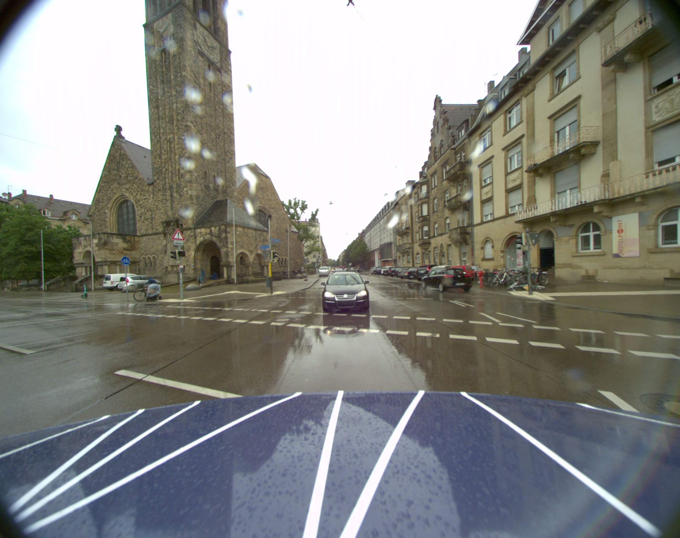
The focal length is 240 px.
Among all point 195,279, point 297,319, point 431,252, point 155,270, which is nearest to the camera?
point 297,319

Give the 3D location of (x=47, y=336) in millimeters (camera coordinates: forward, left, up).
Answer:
(7030, 8650, -1908)

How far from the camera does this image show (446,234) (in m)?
32.2

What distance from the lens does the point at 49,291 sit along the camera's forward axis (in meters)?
28.7

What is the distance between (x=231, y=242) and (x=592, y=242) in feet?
97.5

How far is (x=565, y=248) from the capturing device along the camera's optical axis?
15.8m

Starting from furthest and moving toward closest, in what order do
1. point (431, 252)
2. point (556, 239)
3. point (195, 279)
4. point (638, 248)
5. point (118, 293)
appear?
point (431, 252) > point (195, 279) > point (118, 293) > point (556, 239) > point (638, 248)

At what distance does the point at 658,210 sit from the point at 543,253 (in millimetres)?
6767

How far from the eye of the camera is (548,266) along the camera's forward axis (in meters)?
17.9

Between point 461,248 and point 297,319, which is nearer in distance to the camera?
point 297,319

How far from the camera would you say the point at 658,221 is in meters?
11.4

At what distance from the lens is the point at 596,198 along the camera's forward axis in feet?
43.5

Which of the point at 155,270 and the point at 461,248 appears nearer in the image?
the point at 461,248

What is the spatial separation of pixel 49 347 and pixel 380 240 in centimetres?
7349

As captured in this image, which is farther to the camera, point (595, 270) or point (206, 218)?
point (206, 218)

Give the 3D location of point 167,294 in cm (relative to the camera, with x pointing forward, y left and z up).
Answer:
(1981, 1439, -191)

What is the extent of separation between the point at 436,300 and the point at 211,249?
28.0 metres

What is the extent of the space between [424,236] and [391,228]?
2473cm

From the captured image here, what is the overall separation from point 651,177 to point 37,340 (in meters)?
24.1

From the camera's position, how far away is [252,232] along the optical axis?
2926cm

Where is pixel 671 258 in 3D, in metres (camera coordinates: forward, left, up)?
(10.86, -15.04, 0.60)

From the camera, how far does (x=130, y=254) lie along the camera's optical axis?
30.9 metres

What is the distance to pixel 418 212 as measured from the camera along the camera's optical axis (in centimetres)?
3904
